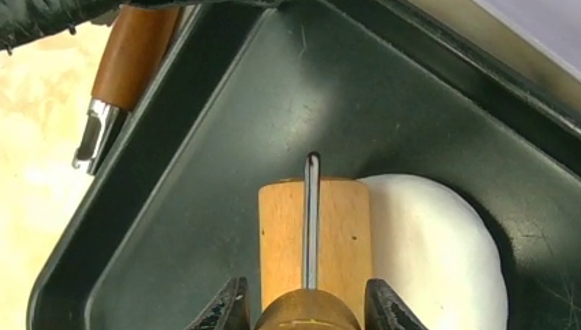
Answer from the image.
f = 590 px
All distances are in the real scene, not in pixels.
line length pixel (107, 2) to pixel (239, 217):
7.5 inches
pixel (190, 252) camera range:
11.2 inches
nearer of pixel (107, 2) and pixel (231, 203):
Pixel (107, 2)
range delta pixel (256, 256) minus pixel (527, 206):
2.2 inches
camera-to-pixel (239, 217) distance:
10.7 inches
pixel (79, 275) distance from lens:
11.9 inches
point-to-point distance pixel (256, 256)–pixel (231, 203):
1.1 inches
